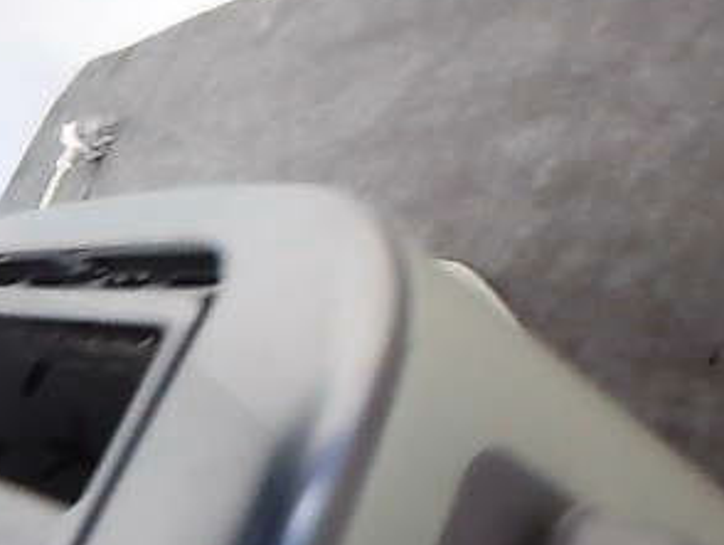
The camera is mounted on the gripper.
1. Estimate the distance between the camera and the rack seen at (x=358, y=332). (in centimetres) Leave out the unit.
Can't see any rack
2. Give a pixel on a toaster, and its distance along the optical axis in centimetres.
(x=225, y=422), 16.7 centimetres
